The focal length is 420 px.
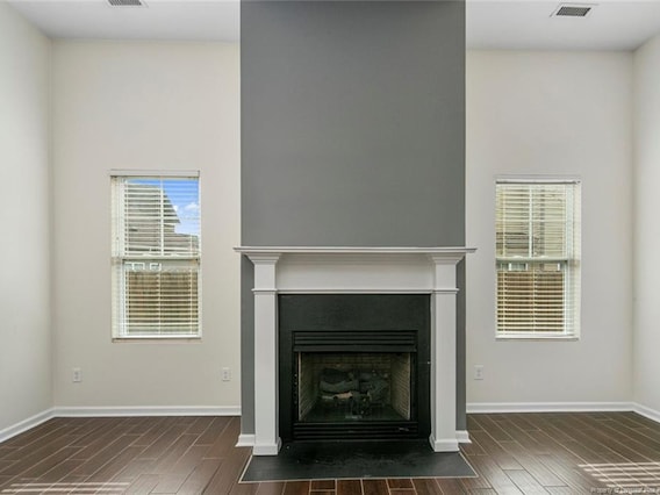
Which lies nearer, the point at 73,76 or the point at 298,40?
the point at 298,40

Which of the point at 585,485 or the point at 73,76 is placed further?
the point at 73,76

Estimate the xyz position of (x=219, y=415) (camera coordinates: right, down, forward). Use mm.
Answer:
(-1005, 1527, 3833)

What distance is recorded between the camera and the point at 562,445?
10.1 feet

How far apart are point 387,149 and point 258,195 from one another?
3.39 feet

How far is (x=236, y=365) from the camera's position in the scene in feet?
12.8

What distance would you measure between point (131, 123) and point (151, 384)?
2.40 m

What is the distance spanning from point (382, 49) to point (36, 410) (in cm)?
416

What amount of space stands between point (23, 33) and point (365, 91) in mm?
2942

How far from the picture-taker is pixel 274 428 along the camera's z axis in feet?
9.85

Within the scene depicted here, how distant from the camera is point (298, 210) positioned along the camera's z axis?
314cm

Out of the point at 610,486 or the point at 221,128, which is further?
the point at 221,128

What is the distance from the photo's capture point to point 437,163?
3142 mm

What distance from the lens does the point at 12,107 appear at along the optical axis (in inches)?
137

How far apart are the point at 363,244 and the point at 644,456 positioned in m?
2.48

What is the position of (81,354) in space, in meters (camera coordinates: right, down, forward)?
(-2.26, 0.98, 3.90)

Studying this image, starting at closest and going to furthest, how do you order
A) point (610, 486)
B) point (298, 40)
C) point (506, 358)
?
1. point (610, 486)
2. point (298, 40)
3. point (506, 358)

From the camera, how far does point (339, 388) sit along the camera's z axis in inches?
128

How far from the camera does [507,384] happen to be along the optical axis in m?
3.86

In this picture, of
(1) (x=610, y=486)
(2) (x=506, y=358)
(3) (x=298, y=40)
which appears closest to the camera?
(1) (x=610, y=486)

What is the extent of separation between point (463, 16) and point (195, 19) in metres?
2.18

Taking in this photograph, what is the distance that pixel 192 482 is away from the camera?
2611mm

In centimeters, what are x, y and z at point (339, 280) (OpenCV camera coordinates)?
(8, 25, 310)
